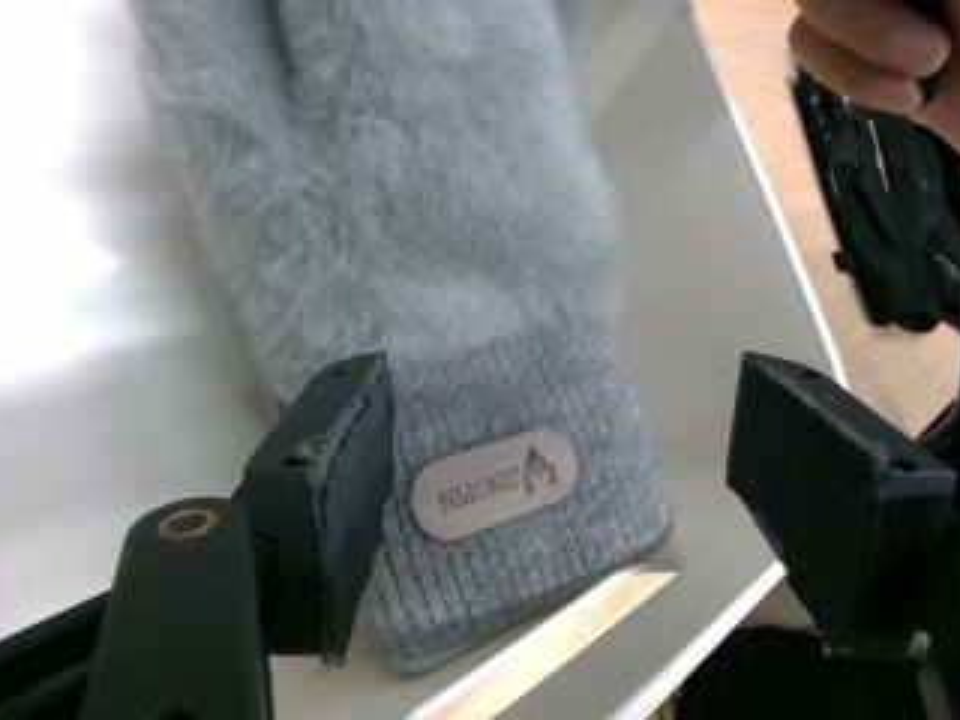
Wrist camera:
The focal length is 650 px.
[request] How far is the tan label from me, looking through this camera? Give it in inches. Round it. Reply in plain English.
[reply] The distance between the lens and the tan label is 6 inches.
